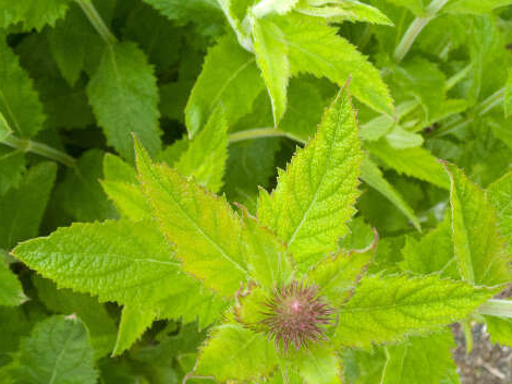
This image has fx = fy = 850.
<question>What's the range from the camera to the green leaf at x=317, y=187?</question>
<answer>about 278 mm</answer>
<question>I need the actual distance from the green leaf at x=317, y=187 to the spiky flower head at x=295, y=315, not the on-screen one.</question>
<answer>about 44 mm</answer>
<question>Give me the range from the camera to the spiky flower head.</question>
<answer>about 263 mm</answer>
<question>Let me know the depth of the rosette of leaves at x=280, y=296.</question>
<answer>about 270 mm</answer>
<question>Is the point at x=147, y=243 nearer to the camera than the point at x=260, y=315, or the other way round?</question>
<answer>the point at x=260, y=315</answer>
